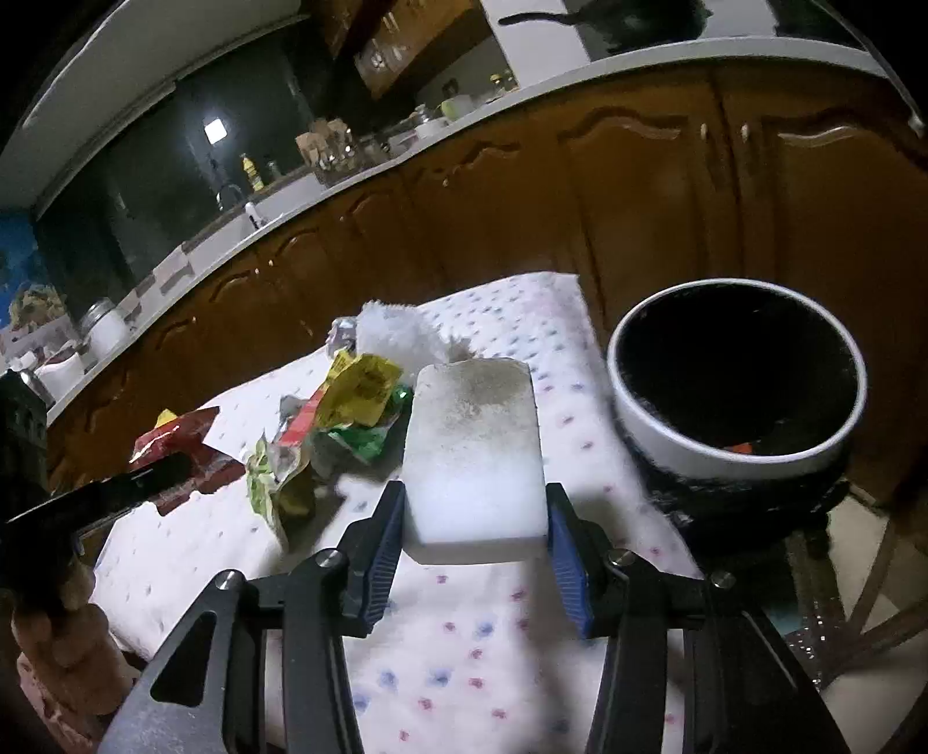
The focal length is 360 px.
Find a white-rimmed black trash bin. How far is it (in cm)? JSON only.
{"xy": [737, 383], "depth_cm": 28.2}
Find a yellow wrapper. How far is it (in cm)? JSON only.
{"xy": [363, 386], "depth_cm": 25.1}
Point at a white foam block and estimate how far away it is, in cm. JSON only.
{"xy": [473, 441], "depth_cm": 12.5}
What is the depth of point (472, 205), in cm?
107.5
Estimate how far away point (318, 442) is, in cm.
27.2
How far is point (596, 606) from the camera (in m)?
0.065
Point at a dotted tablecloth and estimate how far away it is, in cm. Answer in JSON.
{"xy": [464, 656], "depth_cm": 14.6}
